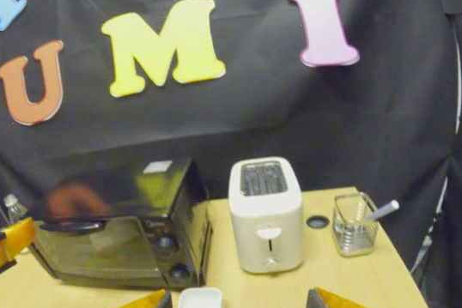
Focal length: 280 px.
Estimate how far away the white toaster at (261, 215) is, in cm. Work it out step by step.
True size ≈ 11.2 cm
Edges: (232, 219), (301, 210)
Apparent size = √((301 - 232)² + (219 - 210)²) = 70 px
Depth = focal length · true size / apparent size = 280 · 11.2 / 70 = 44.8 cm
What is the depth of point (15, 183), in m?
0.935
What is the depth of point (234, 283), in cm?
49.1
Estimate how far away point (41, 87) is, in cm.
74.1
